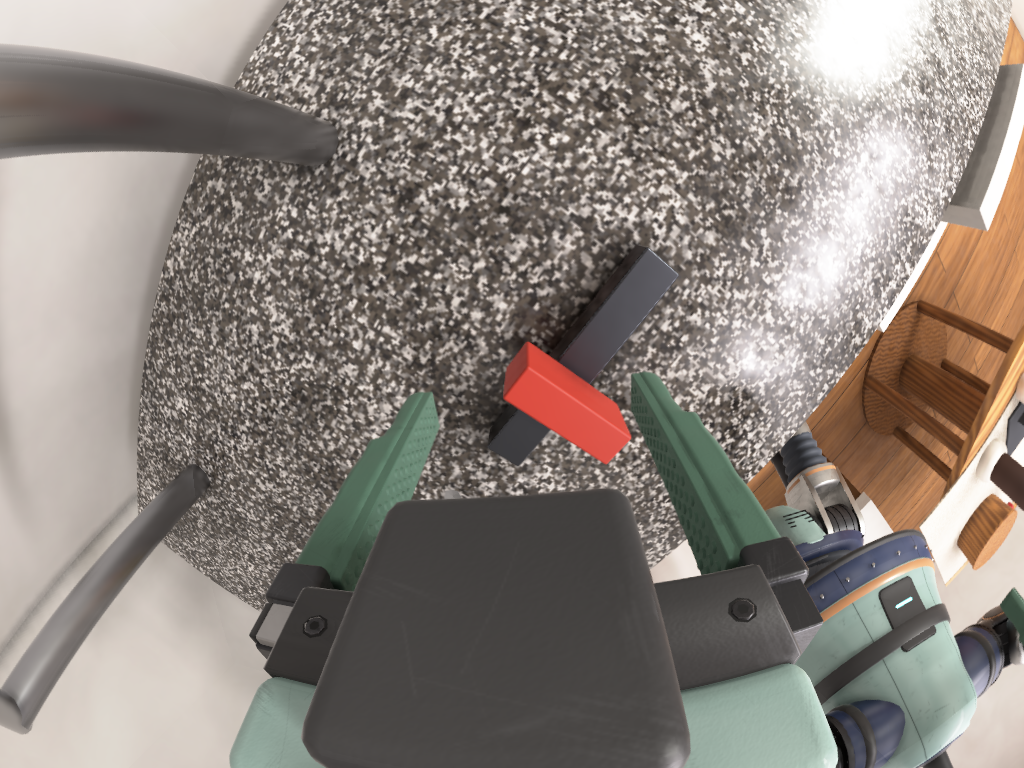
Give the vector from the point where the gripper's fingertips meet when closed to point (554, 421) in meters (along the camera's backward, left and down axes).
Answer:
(-0.119, -0.021, 0.019)

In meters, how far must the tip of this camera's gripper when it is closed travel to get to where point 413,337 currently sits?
0.222

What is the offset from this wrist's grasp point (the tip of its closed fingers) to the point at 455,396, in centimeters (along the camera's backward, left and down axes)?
(-21.6, 6.2, 0.5)

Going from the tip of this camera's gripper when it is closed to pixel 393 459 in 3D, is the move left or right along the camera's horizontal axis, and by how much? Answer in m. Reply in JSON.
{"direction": "left", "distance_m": 0.045}

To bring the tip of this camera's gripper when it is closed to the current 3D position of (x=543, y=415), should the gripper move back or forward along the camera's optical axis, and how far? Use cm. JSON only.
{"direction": "forward", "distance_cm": 11.8}

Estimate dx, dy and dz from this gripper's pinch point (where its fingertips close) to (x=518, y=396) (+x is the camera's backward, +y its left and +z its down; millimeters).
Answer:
(-112, 4, 2)

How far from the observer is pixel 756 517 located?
77 mm

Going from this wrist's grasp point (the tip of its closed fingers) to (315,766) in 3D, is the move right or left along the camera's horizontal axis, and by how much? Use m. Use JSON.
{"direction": "left", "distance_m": 0.033}

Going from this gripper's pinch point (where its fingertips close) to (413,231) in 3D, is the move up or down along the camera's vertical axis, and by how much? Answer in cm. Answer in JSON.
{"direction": "up", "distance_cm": 13.5}

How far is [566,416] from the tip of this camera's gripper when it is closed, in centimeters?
12.2

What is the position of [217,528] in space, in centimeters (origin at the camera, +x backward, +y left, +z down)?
(-48.8, 44.8, 22.0)

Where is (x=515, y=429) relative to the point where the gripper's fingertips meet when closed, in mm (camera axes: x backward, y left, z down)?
(-189, 5, 33)

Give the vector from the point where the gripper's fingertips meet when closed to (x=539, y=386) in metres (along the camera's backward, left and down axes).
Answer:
(-0.109, -0.010, -0.005)

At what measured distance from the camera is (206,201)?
30.7cm

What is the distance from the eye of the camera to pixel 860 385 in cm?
134.5

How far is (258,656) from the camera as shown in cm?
74.6

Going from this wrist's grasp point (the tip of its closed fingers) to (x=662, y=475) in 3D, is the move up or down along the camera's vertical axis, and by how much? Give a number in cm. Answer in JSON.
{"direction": "down", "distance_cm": 2.2}

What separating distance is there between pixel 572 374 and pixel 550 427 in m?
0.057

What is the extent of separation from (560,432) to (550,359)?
2.42 inches

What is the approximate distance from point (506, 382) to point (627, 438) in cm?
9.8
